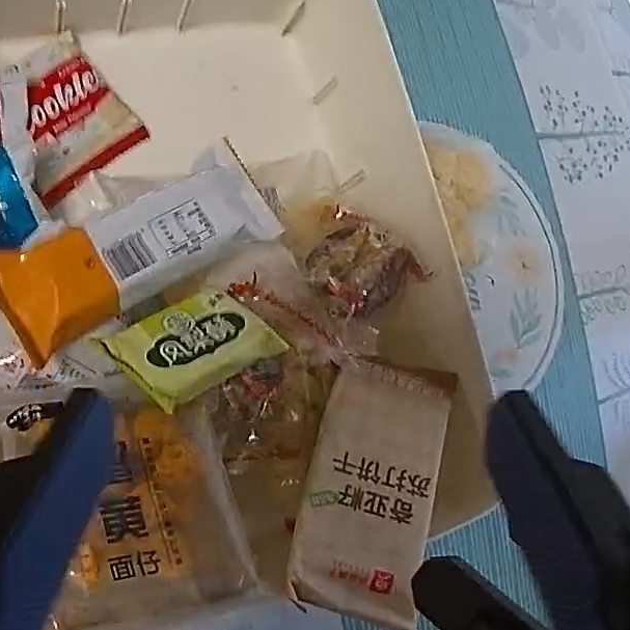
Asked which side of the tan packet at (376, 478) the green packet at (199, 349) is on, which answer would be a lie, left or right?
right
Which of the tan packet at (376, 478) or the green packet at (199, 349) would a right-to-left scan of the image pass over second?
the green packet
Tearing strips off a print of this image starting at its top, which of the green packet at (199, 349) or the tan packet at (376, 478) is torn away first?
the green packet
